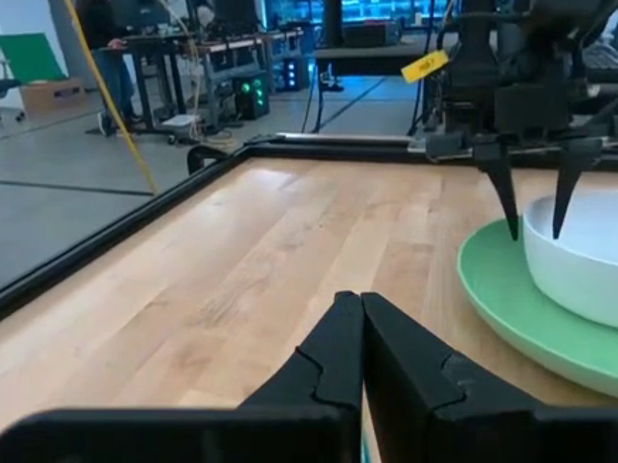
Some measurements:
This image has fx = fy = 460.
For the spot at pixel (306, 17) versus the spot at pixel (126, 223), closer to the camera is the spot at pixel (126, 223).
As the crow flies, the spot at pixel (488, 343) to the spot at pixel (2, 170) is 4.6 m.
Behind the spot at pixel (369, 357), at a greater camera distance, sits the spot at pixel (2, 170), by 3.9 m.
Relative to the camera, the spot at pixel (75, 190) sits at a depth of 3.4 m.
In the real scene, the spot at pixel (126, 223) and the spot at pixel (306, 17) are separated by 5.1 m, point to point.
